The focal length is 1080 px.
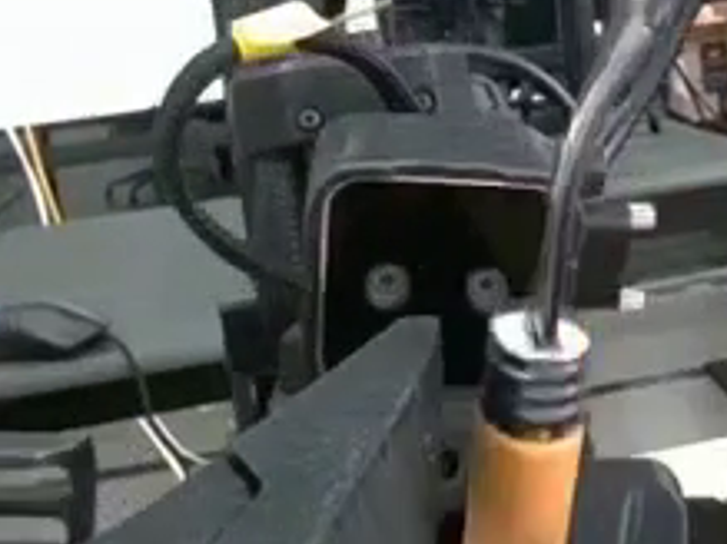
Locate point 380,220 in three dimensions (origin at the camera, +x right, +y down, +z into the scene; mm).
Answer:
(4, -9, 194)

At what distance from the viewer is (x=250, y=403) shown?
0.325 m

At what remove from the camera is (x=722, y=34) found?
2.470m

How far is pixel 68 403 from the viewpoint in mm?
866

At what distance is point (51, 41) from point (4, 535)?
9.495 feet

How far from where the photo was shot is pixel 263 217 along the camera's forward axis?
0.263 meters

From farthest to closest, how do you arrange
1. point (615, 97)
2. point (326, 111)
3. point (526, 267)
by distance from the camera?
point (326, 111) > point (526, 267) > point (615, 97)

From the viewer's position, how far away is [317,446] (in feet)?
0.256

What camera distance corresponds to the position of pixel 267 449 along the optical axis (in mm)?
78

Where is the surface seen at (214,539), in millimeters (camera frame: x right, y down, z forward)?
(-8, 15, 66)

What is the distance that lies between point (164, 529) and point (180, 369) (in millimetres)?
820

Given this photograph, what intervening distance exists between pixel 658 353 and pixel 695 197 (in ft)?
7.132

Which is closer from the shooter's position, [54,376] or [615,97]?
[615,97]

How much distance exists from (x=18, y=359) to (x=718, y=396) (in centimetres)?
215.9

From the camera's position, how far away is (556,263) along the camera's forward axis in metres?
0.097

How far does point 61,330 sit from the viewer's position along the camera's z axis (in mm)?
890

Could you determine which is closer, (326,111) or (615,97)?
(615,97)

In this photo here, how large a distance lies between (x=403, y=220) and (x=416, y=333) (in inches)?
3.69

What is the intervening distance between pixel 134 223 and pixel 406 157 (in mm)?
1179

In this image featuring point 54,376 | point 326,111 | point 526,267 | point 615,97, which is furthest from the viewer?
point 54,376

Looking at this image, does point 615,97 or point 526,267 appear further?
point 526,267

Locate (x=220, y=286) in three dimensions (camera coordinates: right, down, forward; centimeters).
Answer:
(-12.7, 1.1, 103.2)

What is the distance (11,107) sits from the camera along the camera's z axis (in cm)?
296.0
